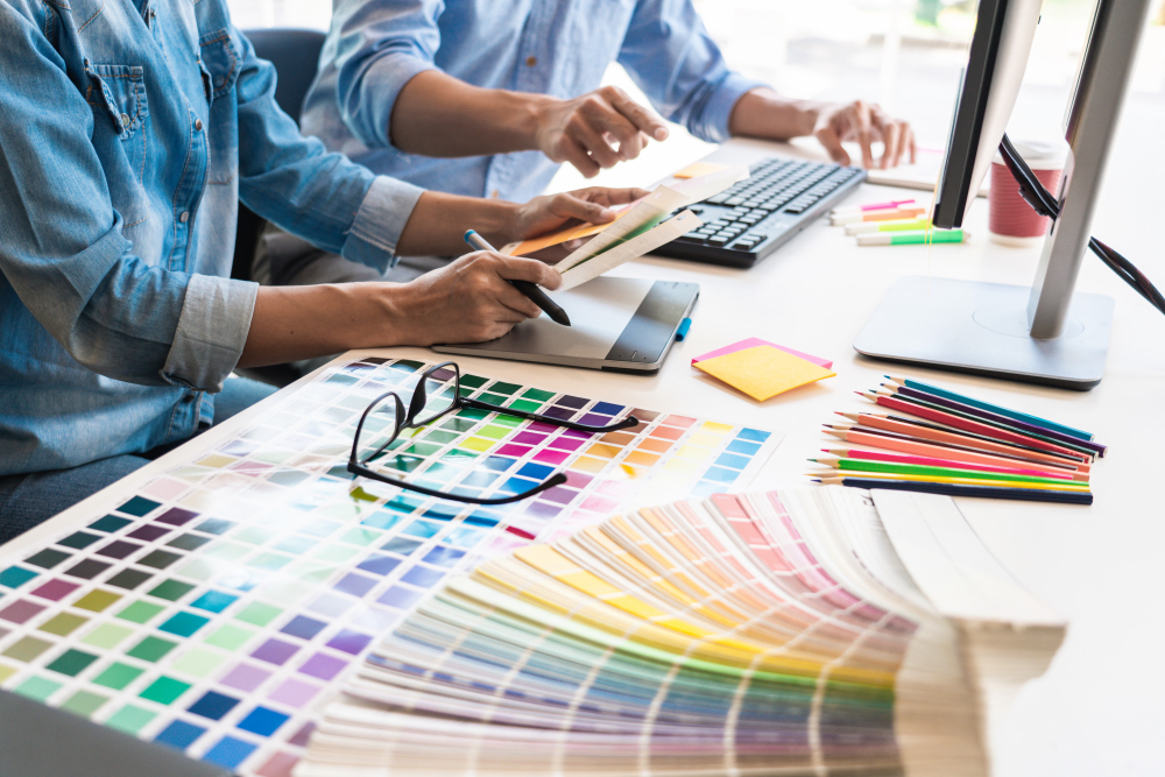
Q1. Compute the real length of the green colored pencil at (x=936, y=472). Measure in cm. Just the number.
A1. 16.6

Q2. How wide should I open the fingers to get around the green colored pencil at (x=936, y=472) (cm)? Just the number.
A2. 0.6

Q3. Say the depth of the colored pencil at (x=961, y=489). Measure in cm. Just the number.
A3. 76.1

Q4. Along the viewing direction, how far away is the pink colored pencil at (x=945, y=463) (cm)? Just the number.
A4. 78.8

Q5. What's the depth to the green colored pencil at (x=936, y=472) (cm)? Just the number.
A5. 77.7

Q6. distance from camera to the monitor stand (cm)? Just the number.
A6. 95.1

Q7. How long would the pink colored pencil at (x=945, y=463) be if I held it up to a ruler (cm)? Just the number.
A7. 15.6

